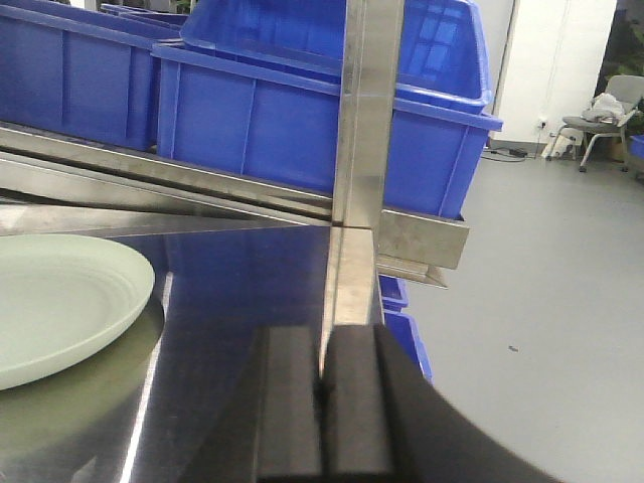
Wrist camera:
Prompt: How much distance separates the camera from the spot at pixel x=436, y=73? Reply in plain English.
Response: Maybe 93.0 cm.

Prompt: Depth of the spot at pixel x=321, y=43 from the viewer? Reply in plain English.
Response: Estimated at 91.1 cm.

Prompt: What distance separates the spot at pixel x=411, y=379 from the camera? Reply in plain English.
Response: It's about 9.2 cm away.

